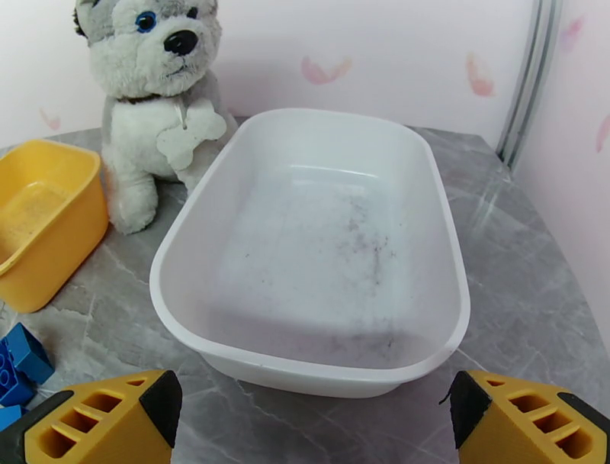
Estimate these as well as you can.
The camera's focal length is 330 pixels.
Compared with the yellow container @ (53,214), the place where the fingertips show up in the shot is lower.
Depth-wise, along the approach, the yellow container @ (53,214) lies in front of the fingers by 10 cm.
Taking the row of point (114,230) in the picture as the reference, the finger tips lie below it.
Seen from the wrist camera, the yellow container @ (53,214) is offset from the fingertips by 19 cm to the left.
